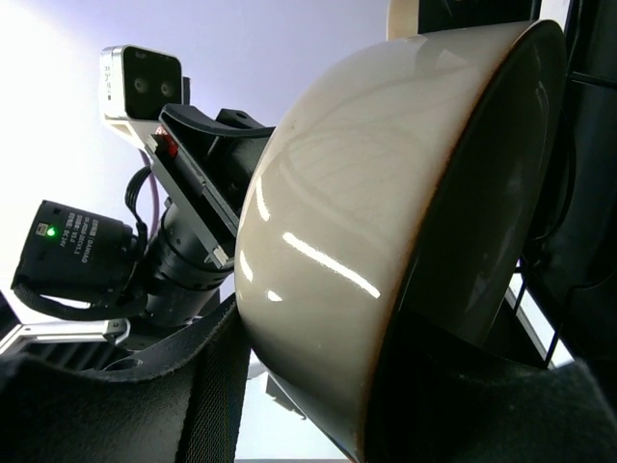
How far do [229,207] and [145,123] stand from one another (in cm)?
9.4

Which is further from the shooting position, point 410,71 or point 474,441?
point 410,71

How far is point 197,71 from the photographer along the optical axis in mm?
572

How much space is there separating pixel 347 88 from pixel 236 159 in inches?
4.67

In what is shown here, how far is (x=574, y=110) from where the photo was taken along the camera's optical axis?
0.572 feet

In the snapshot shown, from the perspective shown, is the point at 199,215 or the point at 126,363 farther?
the point at 199,215

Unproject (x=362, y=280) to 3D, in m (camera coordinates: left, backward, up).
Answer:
(-0.009, -0.071, -0.008)

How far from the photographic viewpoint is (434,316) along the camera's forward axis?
0.585ft

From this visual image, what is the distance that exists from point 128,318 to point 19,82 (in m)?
0.55

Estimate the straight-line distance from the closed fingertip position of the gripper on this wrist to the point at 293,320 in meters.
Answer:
0.07

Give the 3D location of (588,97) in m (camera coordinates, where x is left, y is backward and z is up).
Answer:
(-0.120, -0.165, 0.061)

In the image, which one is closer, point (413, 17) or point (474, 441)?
point (474, 441)

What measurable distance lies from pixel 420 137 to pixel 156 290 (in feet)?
0.75

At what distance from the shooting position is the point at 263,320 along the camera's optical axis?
92 mm

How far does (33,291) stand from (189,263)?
0.09 metres

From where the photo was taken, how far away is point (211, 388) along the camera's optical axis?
3.28 inches

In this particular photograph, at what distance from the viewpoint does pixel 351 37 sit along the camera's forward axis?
534mm

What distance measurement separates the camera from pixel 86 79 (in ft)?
1.92

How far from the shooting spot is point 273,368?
9.8cm

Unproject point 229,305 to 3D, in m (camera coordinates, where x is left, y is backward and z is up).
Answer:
(0.027, -0.118, -0.021)

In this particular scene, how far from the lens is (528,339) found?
19.3 cm

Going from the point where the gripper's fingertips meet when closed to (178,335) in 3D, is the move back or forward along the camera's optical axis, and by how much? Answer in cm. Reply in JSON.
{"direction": "back", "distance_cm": 5.3}

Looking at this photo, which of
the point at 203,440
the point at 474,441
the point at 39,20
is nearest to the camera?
the point at 474,441

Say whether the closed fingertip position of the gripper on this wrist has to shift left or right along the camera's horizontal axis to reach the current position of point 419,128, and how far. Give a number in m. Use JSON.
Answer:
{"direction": "right", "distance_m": 0.021}

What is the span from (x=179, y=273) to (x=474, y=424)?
22.0 centimetres

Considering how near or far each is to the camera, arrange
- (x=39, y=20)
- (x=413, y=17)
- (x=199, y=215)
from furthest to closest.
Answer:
(x=39, y=20), (x=413, y=17), (x=199, y=215)

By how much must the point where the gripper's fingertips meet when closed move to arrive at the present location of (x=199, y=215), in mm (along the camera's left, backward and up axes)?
(59, -46, 29)
